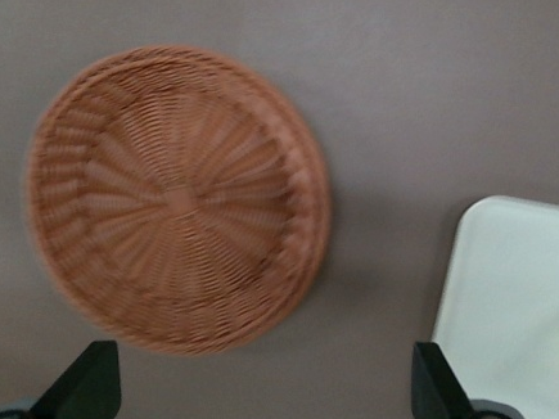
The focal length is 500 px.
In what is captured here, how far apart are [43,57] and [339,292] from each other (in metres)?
0.390

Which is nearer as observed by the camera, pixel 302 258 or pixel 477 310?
pixel 302 258

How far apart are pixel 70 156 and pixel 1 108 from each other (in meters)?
0.105

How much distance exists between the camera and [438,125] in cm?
46.9

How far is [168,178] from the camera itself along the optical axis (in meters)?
0.509

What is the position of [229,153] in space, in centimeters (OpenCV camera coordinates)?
(-4.9, -5.6, 49.4)

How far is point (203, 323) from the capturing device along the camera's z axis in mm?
506

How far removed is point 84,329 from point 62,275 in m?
0.094

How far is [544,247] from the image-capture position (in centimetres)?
47.3

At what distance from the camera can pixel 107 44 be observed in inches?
19.87

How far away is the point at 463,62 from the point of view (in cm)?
45.5

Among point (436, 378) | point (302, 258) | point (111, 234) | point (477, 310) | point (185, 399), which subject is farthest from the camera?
point (185, 399)

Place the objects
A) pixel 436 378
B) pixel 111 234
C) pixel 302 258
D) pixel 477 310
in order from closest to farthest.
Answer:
pixel 436 378
pixel 302 258
pixel 477 310
pixel 111 234

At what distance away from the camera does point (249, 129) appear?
0.487m

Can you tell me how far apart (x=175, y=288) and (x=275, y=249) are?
11.5 cm

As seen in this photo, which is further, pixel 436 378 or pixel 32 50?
pixel 32 50

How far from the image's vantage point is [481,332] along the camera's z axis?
498 millimetres

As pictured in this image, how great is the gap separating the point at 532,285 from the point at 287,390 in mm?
277

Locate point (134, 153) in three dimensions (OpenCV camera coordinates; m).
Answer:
(-0.146, -0.057, 0.510)

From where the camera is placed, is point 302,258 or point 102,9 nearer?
point 302,258

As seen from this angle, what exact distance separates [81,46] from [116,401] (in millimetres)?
446

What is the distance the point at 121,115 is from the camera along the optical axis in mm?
502

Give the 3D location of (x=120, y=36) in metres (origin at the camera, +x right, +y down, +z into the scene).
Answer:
(-0.159, -0.174, 0.501)
